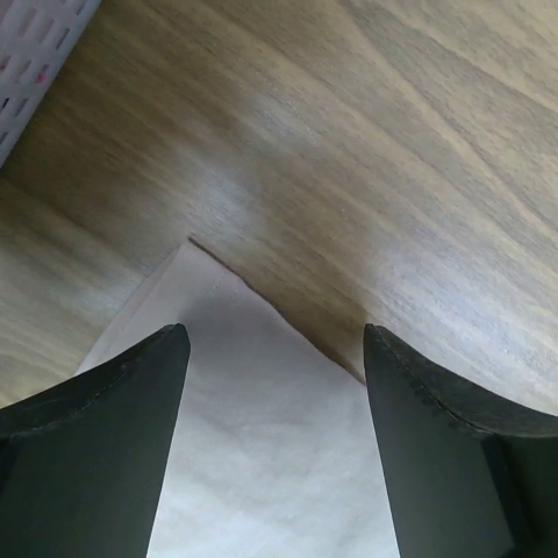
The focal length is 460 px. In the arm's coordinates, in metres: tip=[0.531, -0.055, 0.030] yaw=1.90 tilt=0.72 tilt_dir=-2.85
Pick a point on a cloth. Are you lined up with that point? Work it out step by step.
Cloth: at (274, 470)
Spot straight below the gripper: (274, 329)
Offset right in the picture ≈ -0.001 m
Offset up in the picture ≈ -0.055 m
Picture right, in the arm's axes = (cos(yaw), sin(yaw)) = (cos(1.90), sin(1.90)) = (-0.323, 0.946)
Picture up, in the arm's axes = (-sin(yaw), cos(yaw)) = (-0.946, -0.323)
Move = offset right × picture right + offset up × picture up = -0.001 × (-0.323, 0.946) + (-0.055) × (-0.946, -0.323) = (0.052, 0.017) m
Target = tip + move = (0.531, -0.055) + (0.052, 0.017) = (0.583, -0.038) m
Distance to move = √(0.052² + 0.017²) = 0.055 m
Lined up (within 0.02 m)? 0.055 ≥ 0.02, so no
